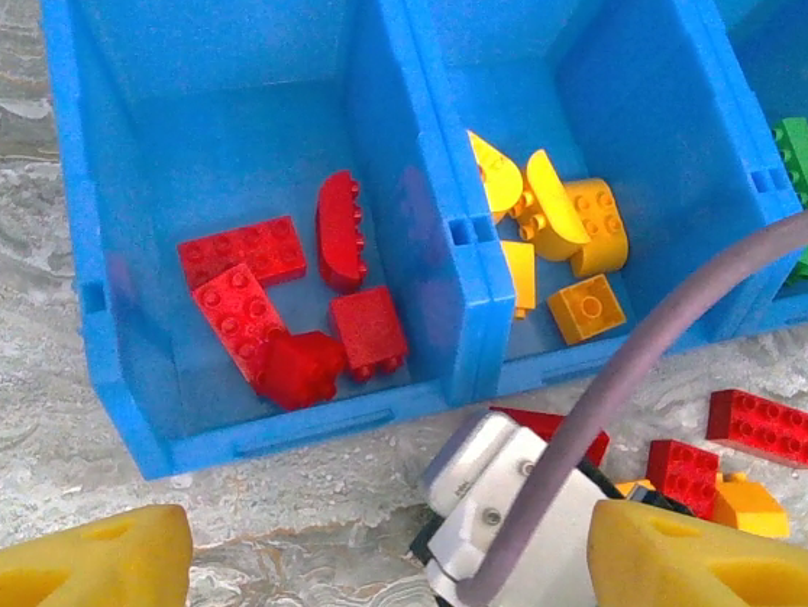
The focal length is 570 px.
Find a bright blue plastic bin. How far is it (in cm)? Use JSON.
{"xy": [779, 16], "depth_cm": 38.5}
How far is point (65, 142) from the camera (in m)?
0.22
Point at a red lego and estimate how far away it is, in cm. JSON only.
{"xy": [746, 422], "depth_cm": 33.1}
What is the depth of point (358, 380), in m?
0.31
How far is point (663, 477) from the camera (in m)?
0.32
